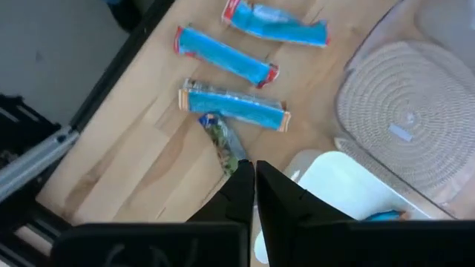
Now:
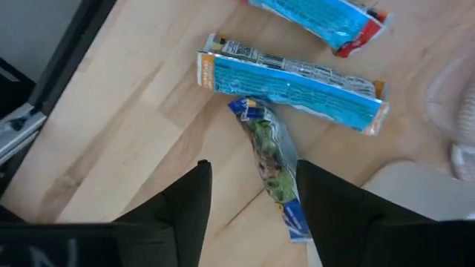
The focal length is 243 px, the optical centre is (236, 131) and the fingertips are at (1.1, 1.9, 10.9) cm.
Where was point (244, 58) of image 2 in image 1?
[205, 91]
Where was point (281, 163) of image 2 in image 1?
[230, 152]
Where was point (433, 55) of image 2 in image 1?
[314, 85]
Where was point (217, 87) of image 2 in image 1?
[190, 108]
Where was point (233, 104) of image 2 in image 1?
[200, 118]
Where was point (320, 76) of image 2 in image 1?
[248, 99]
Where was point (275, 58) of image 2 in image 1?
[222, 90]
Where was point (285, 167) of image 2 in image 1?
[233, 154]
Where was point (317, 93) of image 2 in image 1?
[248, 108]
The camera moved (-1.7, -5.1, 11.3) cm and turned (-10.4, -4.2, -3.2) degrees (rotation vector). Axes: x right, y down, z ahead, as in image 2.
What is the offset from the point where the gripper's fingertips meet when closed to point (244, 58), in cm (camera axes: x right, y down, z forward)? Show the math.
In image 1: (205, 91)
Lens distortion: small
With the camera's turn undone = (205, 91) rotated by (10.4, 4.2, 3.2) degrees = (226, 43)
Parallax in x = 226 - 244 = -18 px
Pixels from centre = 226 - 236 = -10 px
Depth = (focal length × move right - pixels from centre × move ahead) / parallax = (243 × (-1.7) - (-10) × 11.3) / (-18) = (-413.1 - (-113)) / (-18) = -300.1 / (-18) = 16.7 cm
Right of the camera = (x - centre x) × depth / focal length = (244 - 236) × 16.7 / 243 = 0.5 cm
Down from the camera = (y - centre y) × depth / focal length = (58 - 131) × 16.7 / 243 = -5.0 cm
From the fingertips = (right, down, depth) - fingertips = (0.5, -5.0, 16.7) - (1.1, 1.9, 10.9) = (-0.6, -6.9, 5.8) cm
If I closed now, would that point be between the fingertips? no
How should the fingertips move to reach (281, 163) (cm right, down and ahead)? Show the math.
In image 1: (230, 152)
Lens distortion: small
With the camera's turn undone = (230, 152) rotated by (10.4, 4.2, 3.2) degrees = (248, 108)
Parallax in y = 108 - 163 = -55 px
Pixels from centre = 108 - 131 = -23 px
Depth = (focal length × move down - pixels from centre × move ahead) / parallax = (243 × (-5.1) - (-23) × 11.3) / (-55) = (-1239.3 - (-259.9)) / (-55) = -979.4 / (-55) = 17.8 cm
Right of the camera = (x - centre x) × depth / focal length = (281 - 236) × 17.8 / 243 = 3.3 cm
Down from the camera = (y - centre y) × depth / focal length = (163 - 131) × 17.8 / 243 = 2.3 cm
From the fingertips = (right, down, depth) - fingertips = (3.3, 2.3, 17.8) - (1.1, 1.9, 10.9) = (2.2, 0.4, 6.9) cm
If I closed now, would that point be between the fingertips? no
